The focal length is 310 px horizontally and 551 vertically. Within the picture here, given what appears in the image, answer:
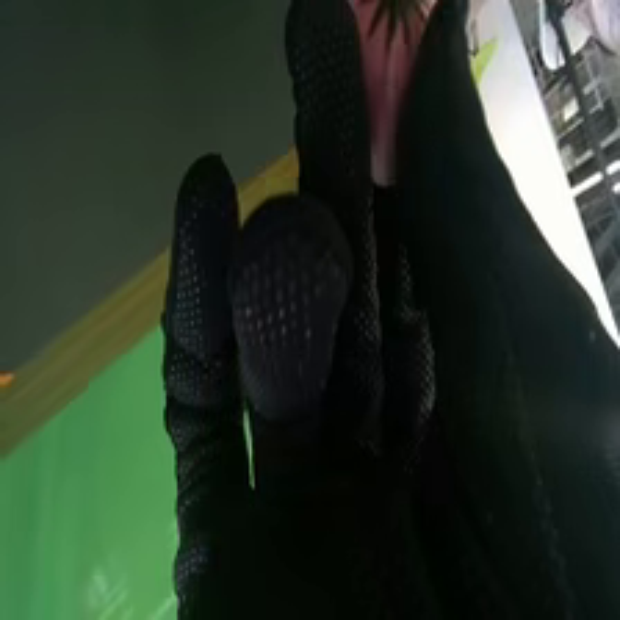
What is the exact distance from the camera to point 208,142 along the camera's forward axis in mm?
205

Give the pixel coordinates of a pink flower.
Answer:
(388, 84)
